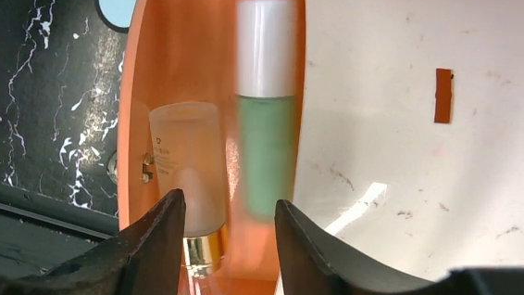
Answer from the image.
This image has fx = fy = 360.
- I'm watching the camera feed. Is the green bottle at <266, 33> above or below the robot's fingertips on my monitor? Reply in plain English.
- In the photo, the green bottle at <266, 33> is above the robot's fingertips.
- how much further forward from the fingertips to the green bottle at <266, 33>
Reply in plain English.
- Looks like 6.5 centimeters.
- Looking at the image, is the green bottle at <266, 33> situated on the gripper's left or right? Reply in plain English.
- That's right.
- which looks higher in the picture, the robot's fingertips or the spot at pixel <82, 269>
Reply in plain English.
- The robot's fingertips are higher in the picture.
